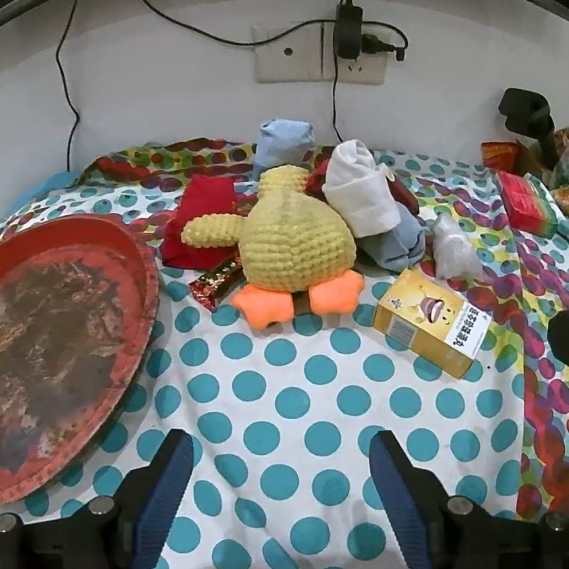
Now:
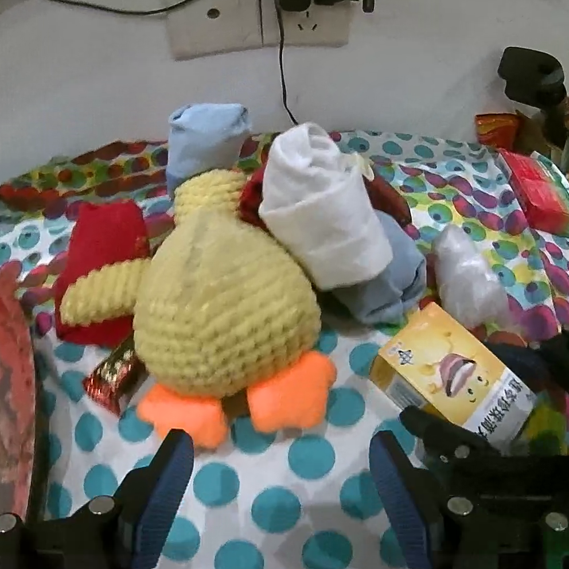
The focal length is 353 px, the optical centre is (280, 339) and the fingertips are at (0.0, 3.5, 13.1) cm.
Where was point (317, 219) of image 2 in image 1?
[357, 193]
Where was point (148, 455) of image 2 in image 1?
[235, 331]
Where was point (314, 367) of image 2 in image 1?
[350, 279]
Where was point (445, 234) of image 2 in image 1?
[440, 219]
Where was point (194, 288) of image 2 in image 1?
[289, 218]
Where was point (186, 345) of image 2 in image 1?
[282, 247]
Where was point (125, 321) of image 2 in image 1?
[224, 250]
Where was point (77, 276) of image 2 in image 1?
[193, 216]
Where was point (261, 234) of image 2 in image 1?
[322, 202]
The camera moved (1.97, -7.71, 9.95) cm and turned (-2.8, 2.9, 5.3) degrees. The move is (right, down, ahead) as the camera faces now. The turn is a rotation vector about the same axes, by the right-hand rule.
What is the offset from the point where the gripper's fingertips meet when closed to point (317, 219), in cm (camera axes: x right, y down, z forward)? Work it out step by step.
Same point in image 1: (357, 193)
Lens distortion: too large to triangulate
Depth by eye ≈ 15.0 cm
Right of the camera ≈ 1.7 cm
Down from the camera ≈ -5.4 cm
From the fingertips = (right, down, depth) - fingertips = (1.7, -5.4, 15.0) - (0.0, 3.5, 13.1) = (1.7, -8.9, 1.9) cm
Is that point where the fingertips would close? no
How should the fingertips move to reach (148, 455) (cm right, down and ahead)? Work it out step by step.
Same point in image 1: (235, 331)
Lens distortion: too large to triangulate
Depth by eye ≈ 17.5 cm
Right of the camera ≈ -7.1 cm
Down from the camera ≈ 6.3 cm
From the fingertips = (right, down, depth) - fingertips = (-7.1, 6.3, 17.5) - (0.0, 3.5, 13.1) = (-7.1, 2.8, 4.4) cm
Is that point where the fingertips would close? no
